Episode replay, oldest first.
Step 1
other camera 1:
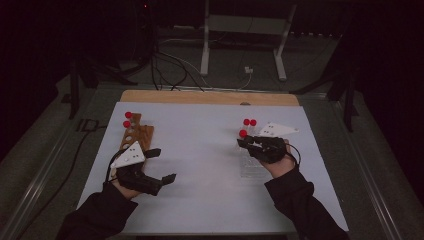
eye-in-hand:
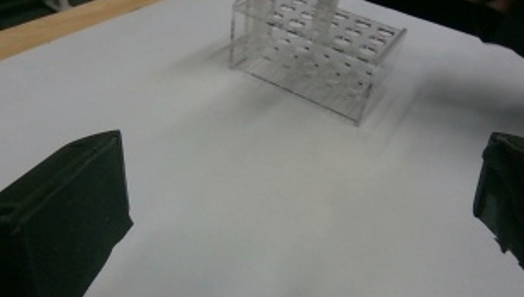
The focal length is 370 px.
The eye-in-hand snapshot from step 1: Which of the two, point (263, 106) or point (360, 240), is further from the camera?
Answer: point (263, 106)
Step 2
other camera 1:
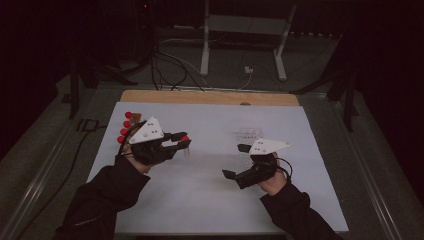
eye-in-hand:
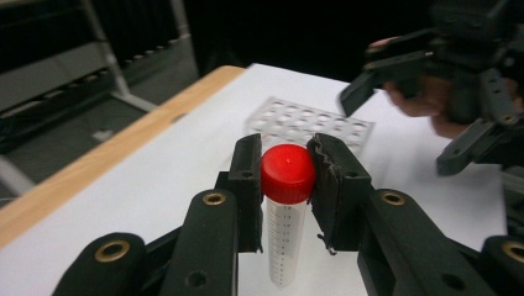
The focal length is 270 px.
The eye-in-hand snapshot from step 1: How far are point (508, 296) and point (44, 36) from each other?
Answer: 52.9 centimeters
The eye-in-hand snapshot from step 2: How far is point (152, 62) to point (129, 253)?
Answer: 245.6 centimeters
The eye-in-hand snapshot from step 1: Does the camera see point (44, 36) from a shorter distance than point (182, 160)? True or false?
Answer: false
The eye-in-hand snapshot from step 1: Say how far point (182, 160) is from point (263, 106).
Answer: 10.3 centimeters
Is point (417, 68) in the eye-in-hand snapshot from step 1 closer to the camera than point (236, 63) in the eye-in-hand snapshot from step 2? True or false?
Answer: true
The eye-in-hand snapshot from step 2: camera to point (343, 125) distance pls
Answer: 35.2 centimeters
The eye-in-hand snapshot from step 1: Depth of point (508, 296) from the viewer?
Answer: 23.9 centimeters
